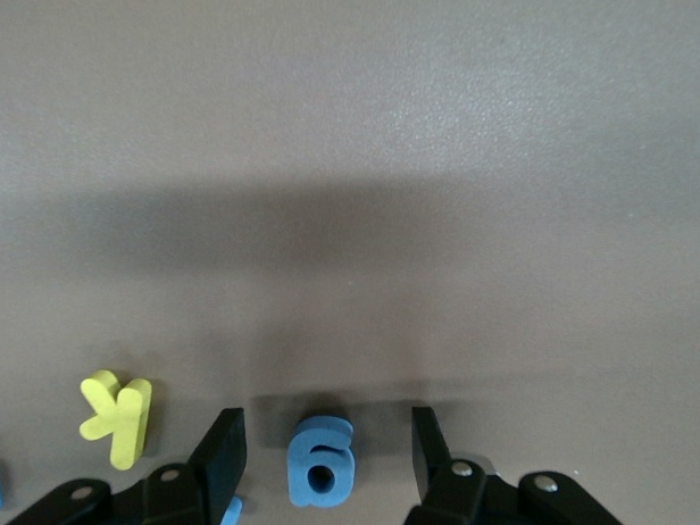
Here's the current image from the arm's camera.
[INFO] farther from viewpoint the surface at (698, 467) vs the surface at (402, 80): the surface at (698, 467)
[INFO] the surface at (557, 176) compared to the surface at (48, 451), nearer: the surface at (557, 176)
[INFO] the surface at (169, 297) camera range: 15 cm
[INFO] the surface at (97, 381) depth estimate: 15 cm
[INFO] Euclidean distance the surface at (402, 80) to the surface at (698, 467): 17 cm
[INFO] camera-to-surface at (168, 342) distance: 15 cm
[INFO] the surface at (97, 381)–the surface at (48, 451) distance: 4 cm
